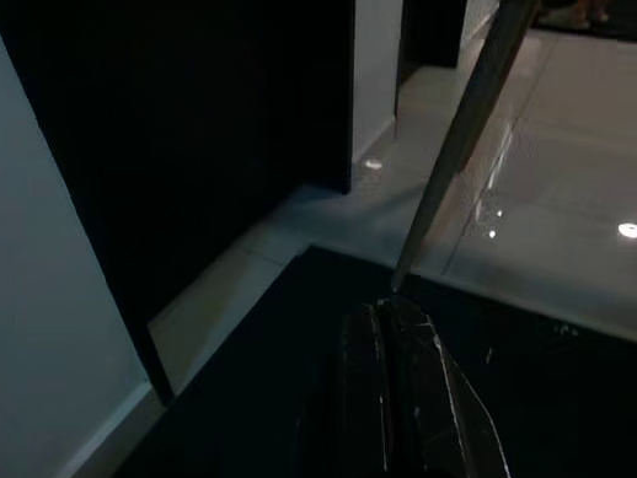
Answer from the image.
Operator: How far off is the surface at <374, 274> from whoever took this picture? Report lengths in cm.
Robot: Its depth is about 121.7cm.
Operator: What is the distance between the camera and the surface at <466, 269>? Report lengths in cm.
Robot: It's roughly 124.5cm from the lens.
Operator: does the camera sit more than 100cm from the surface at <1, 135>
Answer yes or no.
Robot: no
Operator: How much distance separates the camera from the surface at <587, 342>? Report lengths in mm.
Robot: About 1053mm.
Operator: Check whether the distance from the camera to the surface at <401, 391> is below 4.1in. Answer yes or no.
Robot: yes
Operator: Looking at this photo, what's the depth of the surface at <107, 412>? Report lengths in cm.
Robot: The surface at <107, 412> sits about 84.0cm away.
